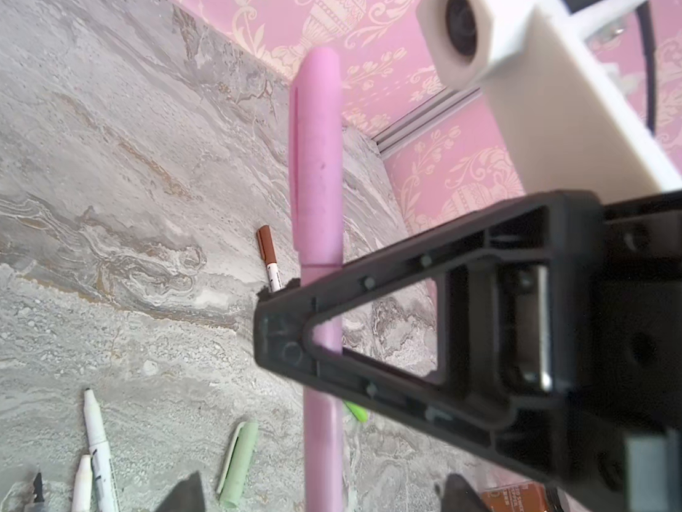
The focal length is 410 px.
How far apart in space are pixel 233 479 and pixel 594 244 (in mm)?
274

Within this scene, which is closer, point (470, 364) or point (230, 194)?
point (470, 364)

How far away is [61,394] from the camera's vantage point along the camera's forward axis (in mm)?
230

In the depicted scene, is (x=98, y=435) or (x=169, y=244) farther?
(x=169, y=244)

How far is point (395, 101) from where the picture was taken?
2.666 ft

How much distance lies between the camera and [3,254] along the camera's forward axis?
0.23 m

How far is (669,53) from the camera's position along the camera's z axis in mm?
673

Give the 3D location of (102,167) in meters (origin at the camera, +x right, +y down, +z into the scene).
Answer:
(-0.184, -0.063, 0.312)

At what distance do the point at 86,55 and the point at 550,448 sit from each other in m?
0.41

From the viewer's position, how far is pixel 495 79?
0.13m

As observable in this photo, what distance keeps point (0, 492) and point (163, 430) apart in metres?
0.09

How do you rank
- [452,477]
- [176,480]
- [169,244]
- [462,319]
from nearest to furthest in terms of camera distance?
[452,477]
[462,319]
[176,480]
[169,244]

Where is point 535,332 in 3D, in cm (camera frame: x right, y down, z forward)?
(4.6, 1.7, 10.0)

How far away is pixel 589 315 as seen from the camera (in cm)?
9.7

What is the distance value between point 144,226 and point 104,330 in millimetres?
88

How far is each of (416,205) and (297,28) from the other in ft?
1.33

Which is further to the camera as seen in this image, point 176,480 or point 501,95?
point 176,480

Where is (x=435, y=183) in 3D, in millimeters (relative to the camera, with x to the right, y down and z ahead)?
(190, -138, 857)

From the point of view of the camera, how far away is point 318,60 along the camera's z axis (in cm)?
11.1

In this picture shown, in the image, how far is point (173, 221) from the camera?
0.35 m

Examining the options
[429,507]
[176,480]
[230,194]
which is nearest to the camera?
[176,480]

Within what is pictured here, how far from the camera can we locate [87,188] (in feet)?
0.97

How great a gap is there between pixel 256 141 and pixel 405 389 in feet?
1.46
